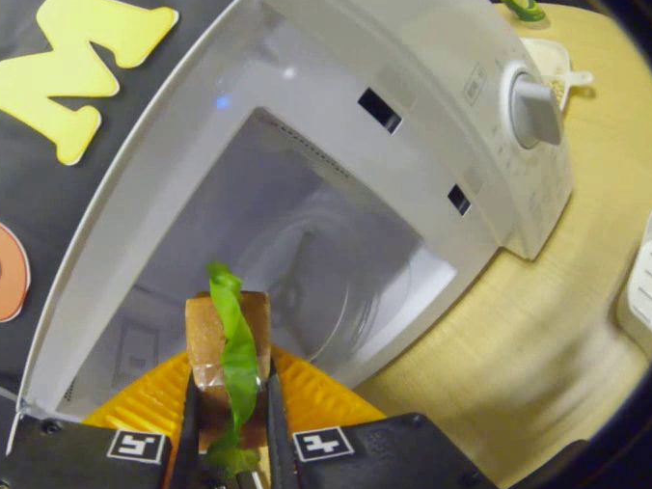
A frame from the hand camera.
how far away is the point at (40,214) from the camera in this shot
361 mm
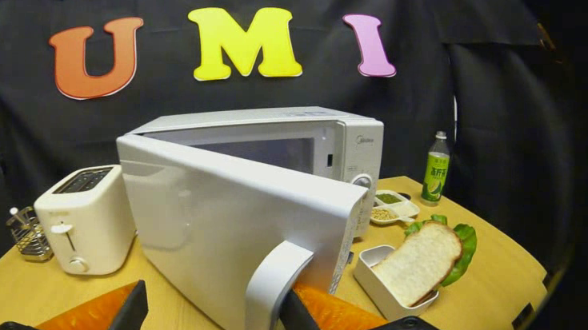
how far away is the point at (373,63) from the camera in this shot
833 mm
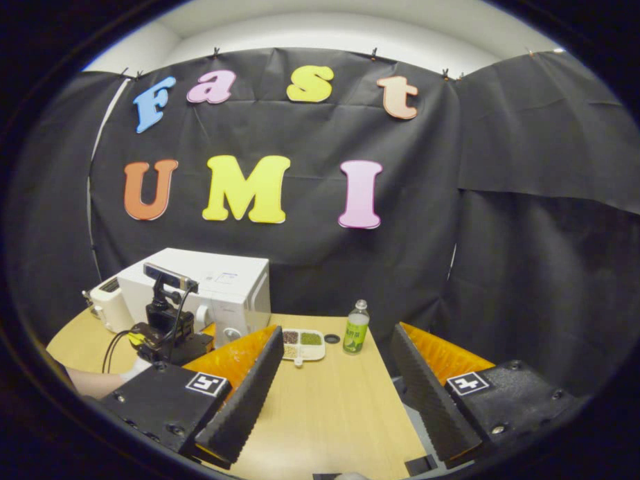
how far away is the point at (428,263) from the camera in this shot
882 mm
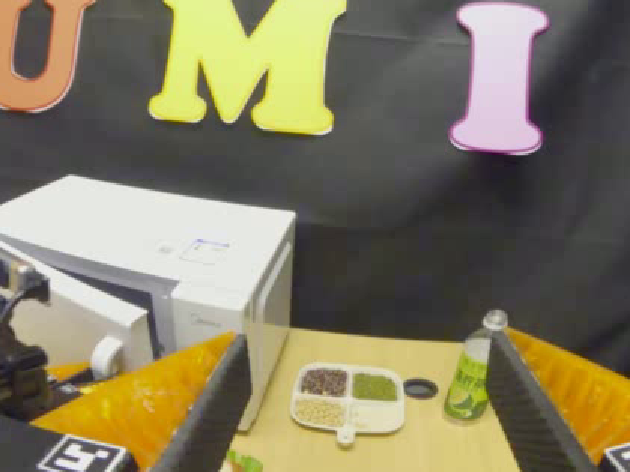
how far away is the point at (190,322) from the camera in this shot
506 mm
